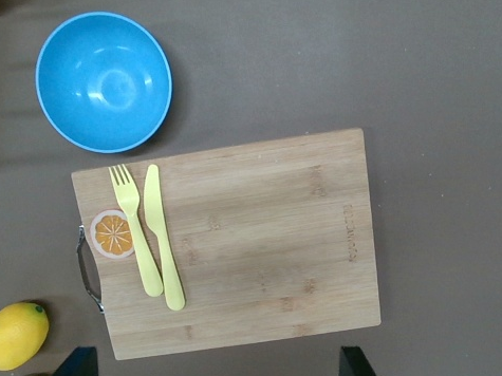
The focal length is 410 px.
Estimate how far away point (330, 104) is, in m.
0.458
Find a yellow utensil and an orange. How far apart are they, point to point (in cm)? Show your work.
Yellow utensil: pixel (128, 196), depth ≈ 45.9 cm
Orange: pixel (109, 230), depth ≈ 46.8 cm
Gap across the image ≈ 4.6 cm
Depth gap = 46.8 - 45.9 = 0.9 cm
Total distance = √(gap across the image² + depth gap²) = √(4.6² + 0.9²) = 4.7 cm
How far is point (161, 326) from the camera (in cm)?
49.5
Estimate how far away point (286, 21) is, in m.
0.442
